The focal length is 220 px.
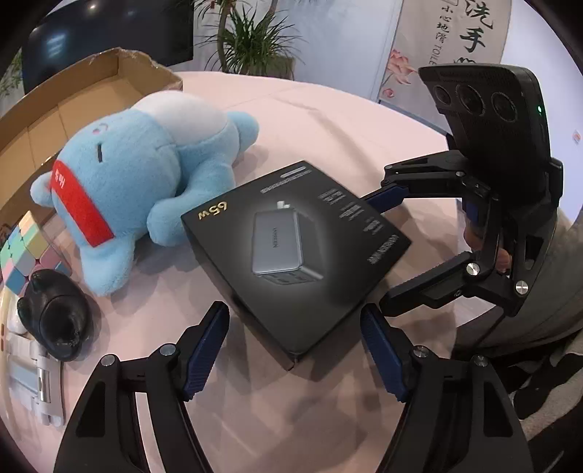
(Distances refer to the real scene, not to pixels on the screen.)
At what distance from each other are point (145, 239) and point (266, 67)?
1.628 m

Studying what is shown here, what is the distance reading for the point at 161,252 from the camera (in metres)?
0.193

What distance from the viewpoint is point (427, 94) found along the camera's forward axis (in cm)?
134.5

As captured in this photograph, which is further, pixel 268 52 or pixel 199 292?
pixel 268 52

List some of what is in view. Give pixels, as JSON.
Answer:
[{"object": "blue plush toy", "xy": [139, 182]}, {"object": "black charger box", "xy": [292, 247]}, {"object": "pastel puzzle cube", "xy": [22, 251]}, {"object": "white folding stand", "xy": [33, 382]}]

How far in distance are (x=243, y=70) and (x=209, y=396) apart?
5.914 ft

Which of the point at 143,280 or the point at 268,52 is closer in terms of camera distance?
the point at 143,280

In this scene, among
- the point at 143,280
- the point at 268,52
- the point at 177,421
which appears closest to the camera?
the point at 177,421

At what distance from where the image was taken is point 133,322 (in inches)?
5.91

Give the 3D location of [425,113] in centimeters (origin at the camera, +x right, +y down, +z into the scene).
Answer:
(117.3, -112.9, 148.2)

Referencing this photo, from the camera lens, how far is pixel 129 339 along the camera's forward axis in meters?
0.141

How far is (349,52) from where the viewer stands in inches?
53.53

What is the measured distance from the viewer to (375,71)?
1.411 metres

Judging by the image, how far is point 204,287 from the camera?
17.9cm

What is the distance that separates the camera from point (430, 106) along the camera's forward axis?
1.406 meters

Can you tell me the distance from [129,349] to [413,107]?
2.212 meters

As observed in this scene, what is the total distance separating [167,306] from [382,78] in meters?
2.117

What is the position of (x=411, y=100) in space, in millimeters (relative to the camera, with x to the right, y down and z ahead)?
(1032, -1227, 1465)
